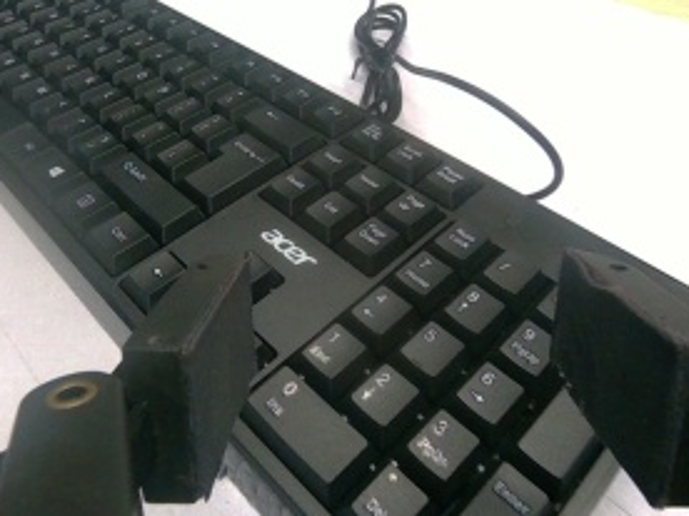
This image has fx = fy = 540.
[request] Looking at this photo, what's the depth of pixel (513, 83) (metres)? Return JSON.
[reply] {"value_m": 0.283}
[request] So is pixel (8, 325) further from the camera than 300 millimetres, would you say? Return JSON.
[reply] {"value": false}
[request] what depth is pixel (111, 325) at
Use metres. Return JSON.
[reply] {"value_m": 0.175}
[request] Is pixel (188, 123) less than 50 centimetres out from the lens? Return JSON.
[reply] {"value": true}
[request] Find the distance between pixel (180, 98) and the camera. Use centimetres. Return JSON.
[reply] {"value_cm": 23.7}
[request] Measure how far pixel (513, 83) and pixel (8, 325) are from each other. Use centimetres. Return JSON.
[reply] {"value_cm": 25.2}
